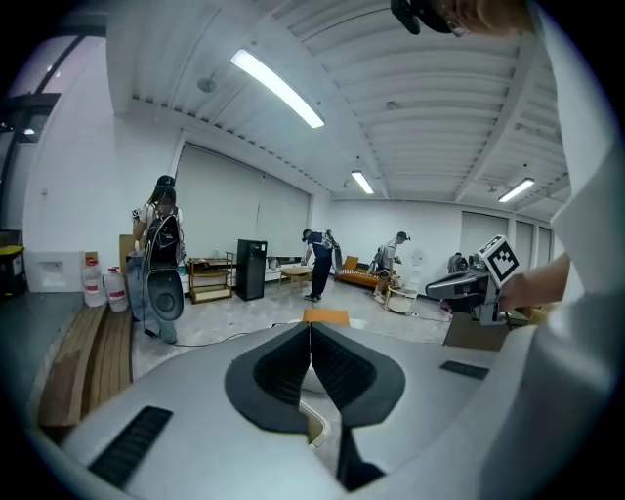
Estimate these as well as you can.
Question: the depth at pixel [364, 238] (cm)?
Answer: 451 cm.

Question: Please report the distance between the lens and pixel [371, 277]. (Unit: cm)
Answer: The depth is 385 cm.

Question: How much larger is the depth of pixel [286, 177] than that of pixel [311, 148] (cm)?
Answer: Depth difference is 88 cm.

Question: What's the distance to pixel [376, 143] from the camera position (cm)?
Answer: I'd say 199 cm.

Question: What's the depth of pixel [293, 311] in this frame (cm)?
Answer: I'd say 234 cm.

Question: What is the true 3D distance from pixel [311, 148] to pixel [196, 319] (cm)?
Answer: The distance is about 340 cm.

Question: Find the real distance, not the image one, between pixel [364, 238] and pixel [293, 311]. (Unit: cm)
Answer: Close to 328 cm.

